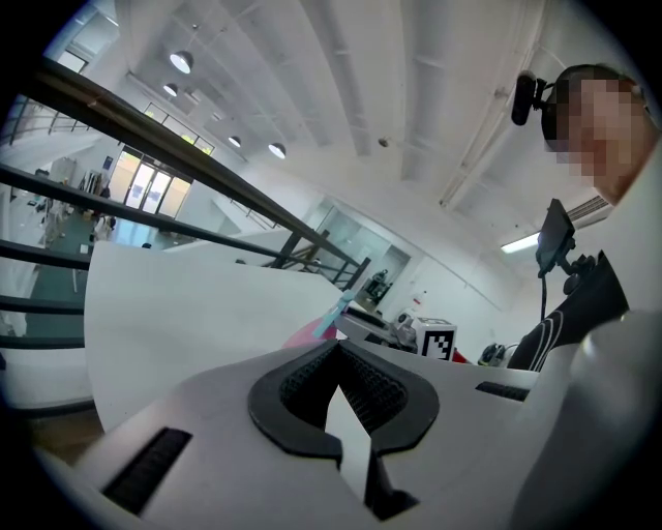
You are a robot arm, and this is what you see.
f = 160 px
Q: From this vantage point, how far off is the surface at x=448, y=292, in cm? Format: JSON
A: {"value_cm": 368.7}
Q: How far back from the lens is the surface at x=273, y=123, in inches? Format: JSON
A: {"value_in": 184.1}
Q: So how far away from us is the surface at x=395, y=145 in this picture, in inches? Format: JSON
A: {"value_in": 130.5}
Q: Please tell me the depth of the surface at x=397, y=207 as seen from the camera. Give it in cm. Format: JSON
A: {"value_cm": 442.5}
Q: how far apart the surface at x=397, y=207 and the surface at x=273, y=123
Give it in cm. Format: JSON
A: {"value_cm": 576.1}
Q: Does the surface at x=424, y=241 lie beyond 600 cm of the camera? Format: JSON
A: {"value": false}
